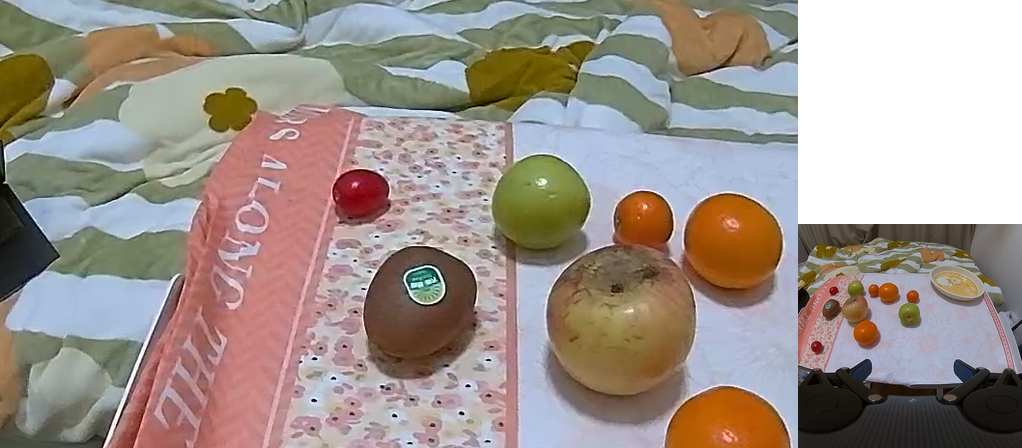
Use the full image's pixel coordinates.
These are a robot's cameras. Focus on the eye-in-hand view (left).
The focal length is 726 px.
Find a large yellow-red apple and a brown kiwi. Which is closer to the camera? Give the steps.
Large yellow-red apple: at (620, 317), depth: about 31.1 cm
Brown kiwi: at (419, 303), depth: about 34.4 cm
Compare the depths: 31.1 < 34.4
Closer to the camera: large yellow-red apple
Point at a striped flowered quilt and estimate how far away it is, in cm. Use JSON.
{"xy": [335, 30], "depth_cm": 101.3}
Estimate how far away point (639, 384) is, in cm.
32.5
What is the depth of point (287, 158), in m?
0.47
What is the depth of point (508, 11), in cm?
106.3
